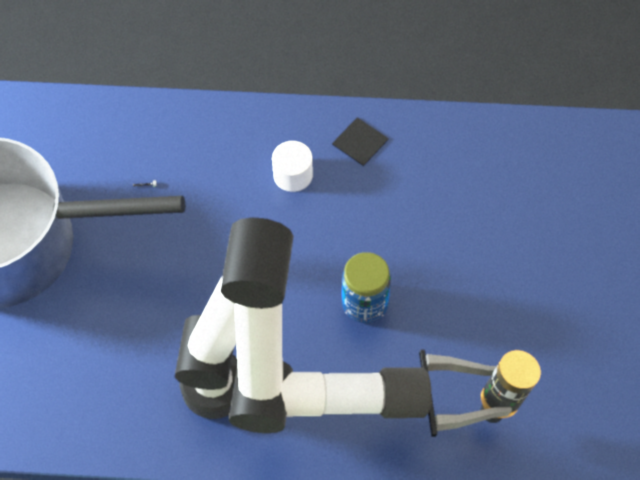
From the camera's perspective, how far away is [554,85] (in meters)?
2.59

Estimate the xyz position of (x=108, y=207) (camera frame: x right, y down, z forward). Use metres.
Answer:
(-0.270, -0.041, 1.519)

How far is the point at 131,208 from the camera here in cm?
151.3

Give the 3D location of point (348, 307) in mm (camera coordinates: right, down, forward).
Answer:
(37, 88, 1552)

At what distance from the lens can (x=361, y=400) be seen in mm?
1368

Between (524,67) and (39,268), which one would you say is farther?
(524,67)

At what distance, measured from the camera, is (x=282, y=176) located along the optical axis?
164.2cm

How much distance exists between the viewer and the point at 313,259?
162.3 centimetres

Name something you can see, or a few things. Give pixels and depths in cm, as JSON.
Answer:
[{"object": "tile", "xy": [360, 141], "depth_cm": 170.6}, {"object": "bottle", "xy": [510, 383], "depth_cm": 136.1}]

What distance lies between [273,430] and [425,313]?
0.31 metres

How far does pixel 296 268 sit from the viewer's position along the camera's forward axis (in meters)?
1.62

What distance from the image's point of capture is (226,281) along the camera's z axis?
3.823 feet

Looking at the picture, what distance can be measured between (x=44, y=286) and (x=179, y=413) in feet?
0.85

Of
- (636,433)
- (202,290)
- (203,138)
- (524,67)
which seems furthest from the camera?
(524,67)

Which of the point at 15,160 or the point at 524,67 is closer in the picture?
the point at 15,160

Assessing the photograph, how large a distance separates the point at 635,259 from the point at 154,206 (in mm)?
651

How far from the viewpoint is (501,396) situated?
4.558ft

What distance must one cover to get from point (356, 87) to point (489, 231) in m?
1.02
